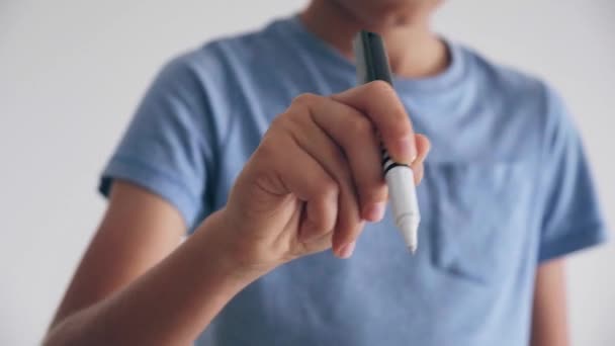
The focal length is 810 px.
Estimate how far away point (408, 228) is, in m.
0.395
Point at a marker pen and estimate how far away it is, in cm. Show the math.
Location: (391, 170)
Endpoints: (363, 30), (414, 251)
Span in pixels = √((414 − 363)² + (251 − 30)²) = 227 px
Actual span ≈ 11.5 cm
Depth = focal length × actual span ÷ span in pixels = 810 × 11.5 ÷ 227 = 41.0 cm
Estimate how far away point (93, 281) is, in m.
0.574
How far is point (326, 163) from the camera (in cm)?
43.9
